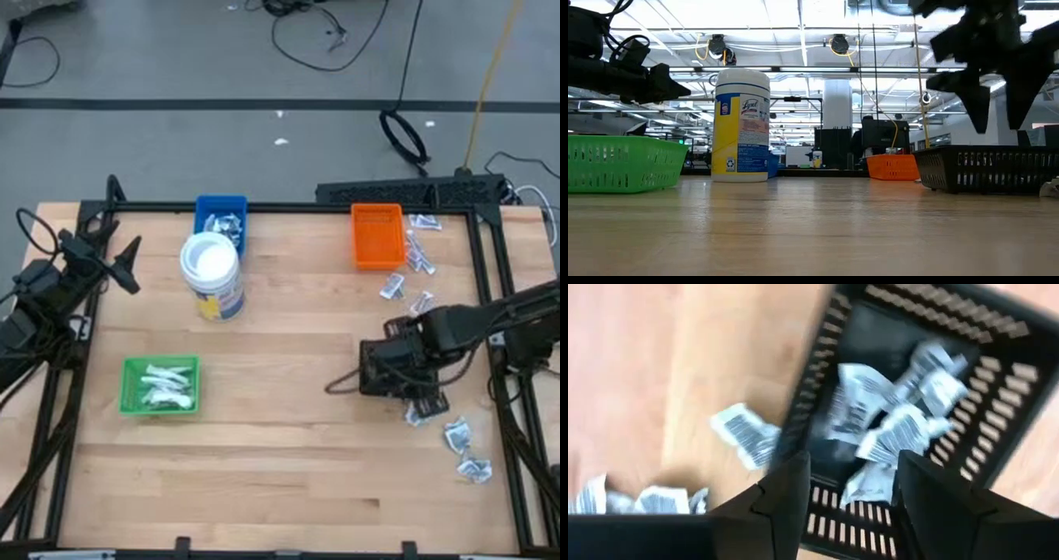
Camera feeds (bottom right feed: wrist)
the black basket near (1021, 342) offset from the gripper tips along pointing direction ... 4.5cm
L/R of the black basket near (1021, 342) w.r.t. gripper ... right
